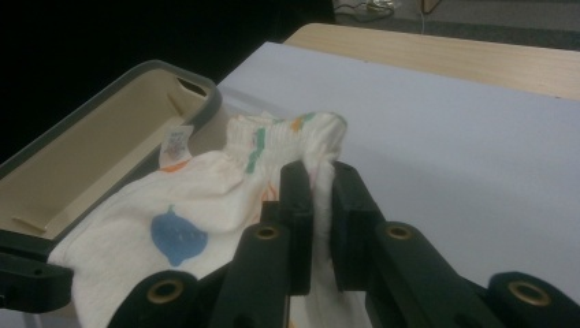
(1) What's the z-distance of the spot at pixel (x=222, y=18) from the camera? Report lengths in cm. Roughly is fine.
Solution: Somewhere near 126 cm.
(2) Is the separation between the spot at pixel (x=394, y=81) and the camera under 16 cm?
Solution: no
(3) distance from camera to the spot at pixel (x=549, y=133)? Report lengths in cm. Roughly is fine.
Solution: 25 cm or so.
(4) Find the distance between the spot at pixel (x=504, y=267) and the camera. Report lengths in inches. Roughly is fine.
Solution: 8 in.
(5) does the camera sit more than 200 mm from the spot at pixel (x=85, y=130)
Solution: yes
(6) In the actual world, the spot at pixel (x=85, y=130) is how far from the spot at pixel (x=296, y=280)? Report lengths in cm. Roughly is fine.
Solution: 41 cm or so.
